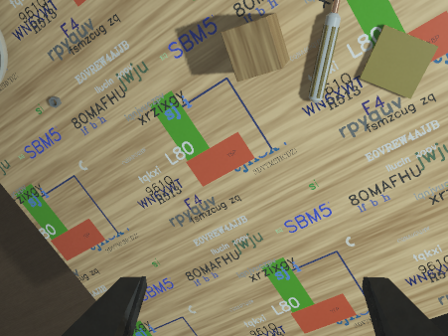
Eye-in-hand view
The spot at pixel column 47, row 224 or the block near column 255, row 48, farther from camera? Answer in JSON. -> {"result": "spot at pixel column 47, row 224"}
Which is further off, the nut near column 53, row 103 or the spot at pixel column 346, row 22? Answer in JSON. -> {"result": "nut near column 53, row 103"}
How much distance separates the camera from the tile near column 399, row 62? Use centimeters. Answer in JSON. -> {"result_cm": 35.1}
Please identify which of the spot at pixel column 185, row 249 and the screwdriver near column 326, row 51 is nearest the camera. Answer in JSON. -> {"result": "screwdriver near column 326, row 51"}
Tell me the distance between the spot at pixel column 204, row 231 and the block near column 255, row 48. Use centimeters. Answer in JSON. -> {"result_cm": 21.0}
The spot at pixel column 204, row 231 closer than 30 centimeters to the lens? Answer in JSON. -> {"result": false}
please estimate depth for the spot at pixel column 32, row 122
Use centimeters. Answer in JSON. -> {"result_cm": 47.0}
What distance separates the spot at pixel column 432, row 231 from the camera? Use centimeters. Answer in JSON. -> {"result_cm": 40.3}
